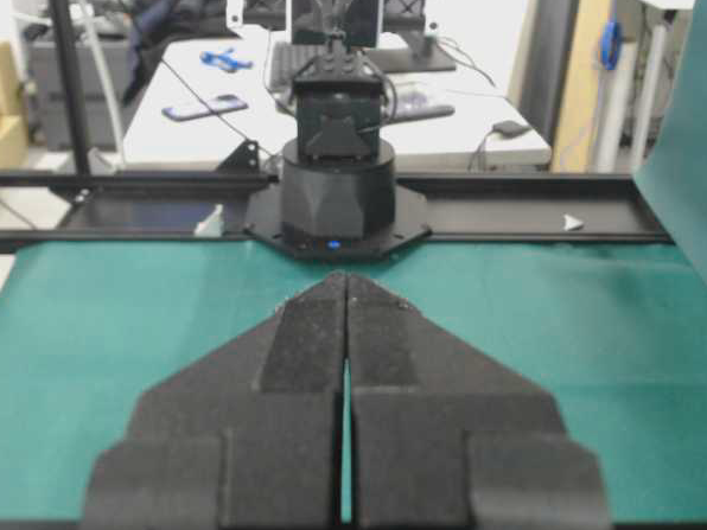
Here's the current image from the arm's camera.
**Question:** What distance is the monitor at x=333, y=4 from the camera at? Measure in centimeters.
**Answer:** 67.7

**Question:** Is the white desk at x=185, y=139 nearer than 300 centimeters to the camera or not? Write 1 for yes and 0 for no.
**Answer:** 1

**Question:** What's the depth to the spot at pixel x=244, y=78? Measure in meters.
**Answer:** 1.442

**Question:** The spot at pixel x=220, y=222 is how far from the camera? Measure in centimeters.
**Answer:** 86.1

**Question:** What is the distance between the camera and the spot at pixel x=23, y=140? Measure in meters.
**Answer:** 3.396

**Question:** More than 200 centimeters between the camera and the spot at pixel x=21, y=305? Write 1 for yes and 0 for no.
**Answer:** 0

